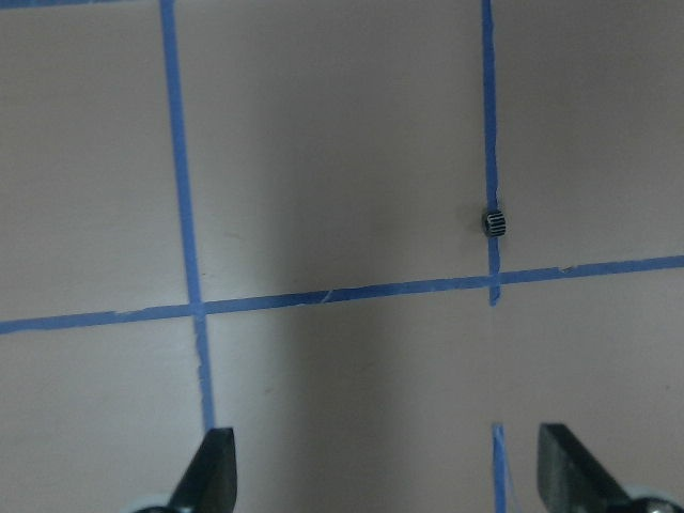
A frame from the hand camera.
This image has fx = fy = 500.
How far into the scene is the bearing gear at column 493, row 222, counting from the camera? 39.8 cm
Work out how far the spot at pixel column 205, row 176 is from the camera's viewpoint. 38.7 cm
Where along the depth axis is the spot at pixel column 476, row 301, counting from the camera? 41.3 cm
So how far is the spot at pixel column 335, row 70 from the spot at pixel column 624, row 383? 36.1 cm
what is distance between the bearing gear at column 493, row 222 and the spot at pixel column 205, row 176 23.1 cm
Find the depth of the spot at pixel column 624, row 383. 43.1 cm
